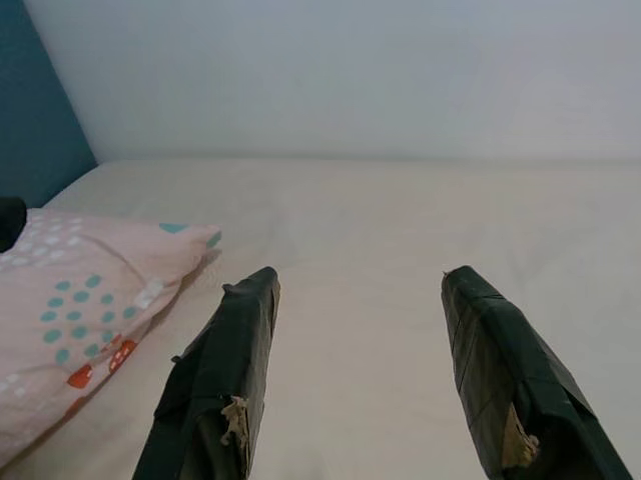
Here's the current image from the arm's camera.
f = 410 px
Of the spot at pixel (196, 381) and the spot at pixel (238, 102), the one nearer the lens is the spot at pixel (196, 381).
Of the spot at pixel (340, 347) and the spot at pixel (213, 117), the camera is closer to the spot at pixel (340, 347).
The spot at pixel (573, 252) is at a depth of 58.3 cm.
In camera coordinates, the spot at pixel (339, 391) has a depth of 42.5 cm.
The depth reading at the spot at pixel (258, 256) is 62.3 cm.
